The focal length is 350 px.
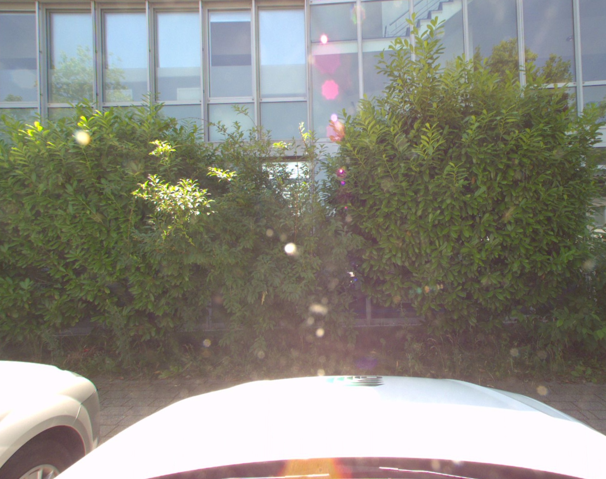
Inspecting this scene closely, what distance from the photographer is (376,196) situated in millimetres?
3871

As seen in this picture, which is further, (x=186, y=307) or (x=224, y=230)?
(x=186, y=307)

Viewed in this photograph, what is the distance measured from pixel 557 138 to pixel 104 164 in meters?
5.06

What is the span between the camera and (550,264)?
3.44m

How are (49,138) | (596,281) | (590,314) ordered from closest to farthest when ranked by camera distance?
(590,314) → (596,281) → (49,138)

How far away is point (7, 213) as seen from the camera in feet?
14.8

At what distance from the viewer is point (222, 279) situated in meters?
4.34

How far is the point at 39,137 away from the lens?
432cm

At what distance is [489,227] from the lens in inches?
140

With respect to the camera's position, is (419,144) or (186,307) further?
(186,307)

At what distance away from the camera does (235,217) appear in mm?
4529

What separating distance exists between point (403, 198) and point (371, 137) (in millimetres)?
736

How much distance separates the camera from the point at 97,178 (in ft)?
14.2

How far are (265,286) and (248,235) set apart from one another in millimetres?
672

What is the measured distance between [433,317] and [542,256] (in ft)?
4.84

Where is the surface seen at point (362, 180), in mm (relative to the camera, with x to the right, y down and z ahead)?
(702, -666, 3993)

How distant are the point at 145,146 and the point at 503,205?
4.18 metres

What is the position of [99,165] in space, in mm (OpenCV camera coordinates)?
(-2229, -816, 4291)

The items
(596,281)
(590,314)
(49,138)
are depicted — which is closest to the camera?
(590,314)

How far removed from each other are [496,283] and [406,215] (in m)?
1.45

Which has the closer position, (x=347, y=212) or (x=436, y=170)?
(x=436, y=170)

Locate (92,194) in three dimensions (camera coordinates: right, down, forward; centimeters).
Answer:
(-237, -51, 443)

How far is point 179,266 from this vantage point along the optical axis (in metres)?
4.27
